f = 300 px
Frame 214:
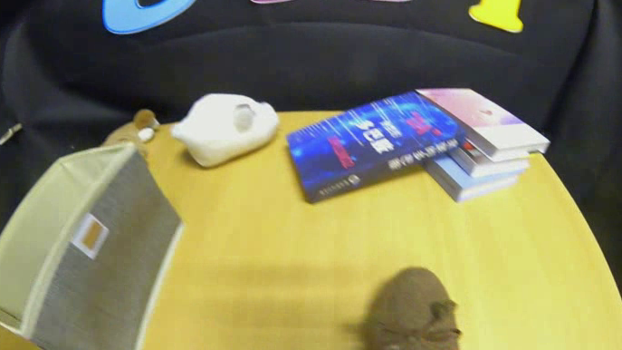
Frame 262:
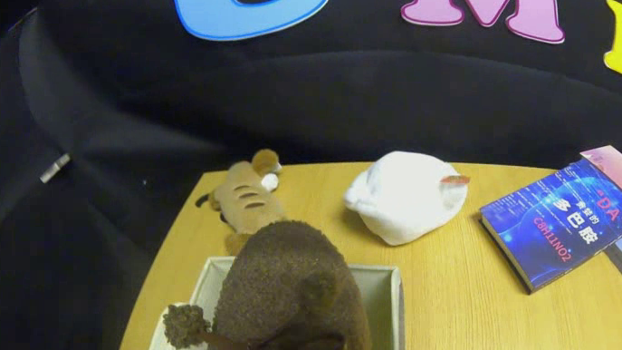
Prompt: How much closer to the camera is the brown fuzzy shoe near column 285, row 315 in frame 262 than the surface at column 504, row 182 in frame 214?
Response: 12.6 in

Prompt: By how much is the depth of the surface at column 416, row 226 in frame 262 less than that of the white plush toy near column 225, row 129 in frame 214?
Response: 4.3 in

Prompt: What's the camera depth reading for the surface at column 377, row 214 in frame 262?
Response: ~15.3 in

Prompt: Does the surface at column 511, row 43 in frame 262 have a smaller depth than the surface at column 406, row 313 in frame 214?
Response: No

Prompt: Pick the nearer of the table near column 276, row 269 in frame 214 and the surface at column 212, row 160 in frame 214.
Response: The table near column 276, row 269 in frame 214

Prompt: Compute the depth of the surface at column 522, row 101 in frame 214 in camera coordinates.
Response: ~26.8 in

